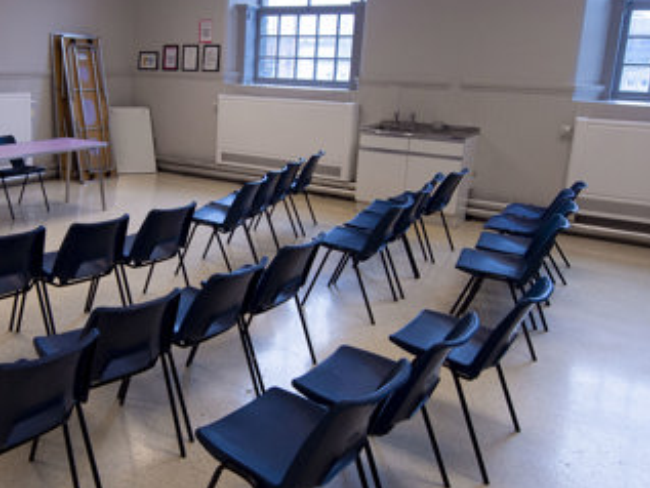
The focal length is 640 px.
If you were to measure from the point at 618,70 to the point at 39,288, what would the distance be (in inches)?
231

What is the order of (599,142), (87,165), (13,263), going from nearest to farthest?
(13,263) < (599,142) < (87,165)

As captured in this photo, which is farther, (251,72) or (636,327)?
(251,72)

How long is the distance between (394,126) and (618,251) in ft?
7.89

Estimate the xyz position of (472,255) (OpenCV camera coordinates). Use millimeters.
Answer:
(852, 56, 4127)

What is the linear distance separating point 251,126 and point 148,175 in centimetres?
164

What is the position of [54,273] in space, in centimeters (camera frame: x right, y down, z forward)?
(-139, 15, 309)

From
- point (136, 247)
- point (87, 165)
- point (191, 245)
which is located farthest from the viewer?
point (87, 165)

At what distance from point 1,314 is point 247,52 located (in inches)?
216

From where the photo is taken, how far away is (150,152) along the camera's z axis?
27.7ft

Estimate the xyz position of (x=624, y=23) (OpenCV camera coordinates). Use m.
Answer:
(2.77, -2.12, 6.60)

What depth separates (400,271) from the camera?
16.5 ft

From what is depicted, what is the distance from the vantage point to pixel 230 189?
7662 mm

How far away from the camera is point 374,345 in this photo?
3.70 meters

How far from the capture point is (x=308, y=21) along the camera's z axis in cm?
776

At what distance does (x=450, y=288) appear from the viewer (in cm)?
478

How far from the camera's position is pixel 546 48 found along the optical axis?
642 centimetres

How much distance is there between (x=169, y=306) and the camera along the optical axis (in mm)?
2334

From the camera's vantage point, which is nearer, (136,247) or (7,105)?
(136,247)

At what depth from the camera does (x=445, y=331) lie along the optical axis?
302 centimetres

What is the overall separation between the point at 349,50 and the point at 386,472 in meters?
5.91

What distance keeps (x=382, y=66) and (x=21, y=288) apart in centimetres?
517

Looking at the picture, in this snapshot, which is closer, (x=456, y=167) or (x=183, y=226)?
(x=183, y=226)
